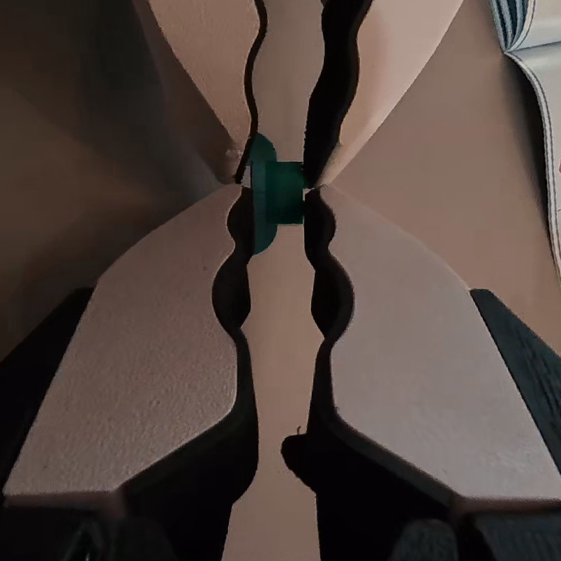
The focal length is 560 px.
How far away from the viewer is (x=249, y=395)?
79 millimetres

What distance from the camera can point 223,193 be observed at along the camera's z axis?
12.1cm

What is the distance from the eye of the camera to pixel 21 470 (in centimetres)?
6.9

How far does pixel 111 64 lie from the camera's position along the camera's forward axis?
0.144 meters
